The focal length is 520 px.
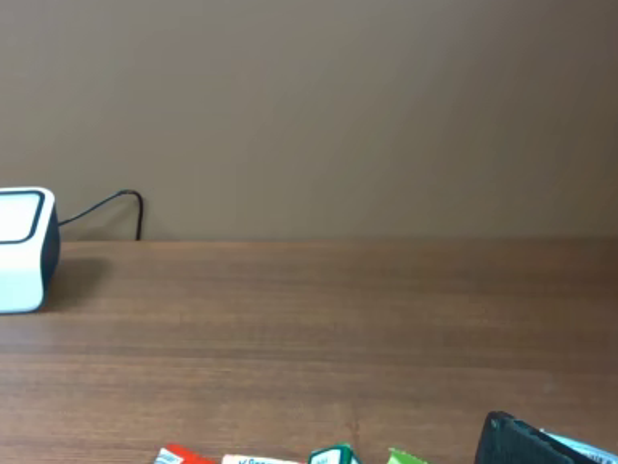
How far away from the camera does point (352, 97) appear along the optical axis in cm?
59.2

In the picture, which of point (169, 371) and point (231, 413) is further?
point (169, 371)

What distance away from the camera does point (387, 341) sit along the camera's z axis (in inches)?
17.93

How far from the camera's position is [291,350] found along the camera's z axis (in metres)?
0.433

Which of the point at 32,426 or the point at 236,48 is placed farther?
the point at 236,48

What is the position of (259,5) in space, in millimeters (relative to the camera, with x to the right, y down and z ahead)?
(-53, -234, 541)

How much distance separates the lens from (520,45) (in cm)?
59.1

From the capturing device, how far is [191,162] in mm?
600

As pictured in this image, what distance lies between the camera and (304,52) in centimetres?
56.6

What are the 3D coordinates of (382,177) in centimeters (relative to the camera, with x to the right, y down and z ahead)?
(8.3, -6.4, 63.4)

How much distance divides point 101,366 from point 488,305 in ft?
1.171

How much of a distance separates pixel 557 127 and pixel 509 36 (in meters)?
0.121

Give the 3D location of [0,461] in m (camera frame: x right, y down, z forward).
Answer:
(-0.196, 0.147, 0.302)

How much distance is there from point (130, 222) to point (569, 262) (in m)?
0.504

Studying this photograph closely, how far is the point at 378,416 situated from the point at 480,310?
0.616 ft

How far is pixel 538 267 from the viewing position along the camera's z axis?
60.5 centimetres

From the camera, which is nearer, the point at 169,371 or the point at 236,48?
the point at 169,371

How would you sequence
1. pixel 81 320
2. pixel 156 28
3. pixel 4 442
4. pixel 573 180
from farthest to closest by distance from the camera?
pixel 573 180 → pixel 156 28 → pixel 81 320 → pixel 4 442

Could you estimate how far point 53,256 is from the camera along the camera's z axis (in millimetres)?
506

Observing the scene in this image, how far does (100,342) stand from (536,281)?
43.7 centimetres

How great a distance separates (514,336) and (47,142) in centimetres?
52.5

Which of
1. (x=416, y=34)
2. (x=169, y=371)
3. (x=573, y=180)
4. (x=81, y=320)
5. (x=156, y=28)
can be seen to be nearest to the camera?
(x=169, y=371)

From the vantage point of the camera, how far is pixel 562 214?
0.678 meters
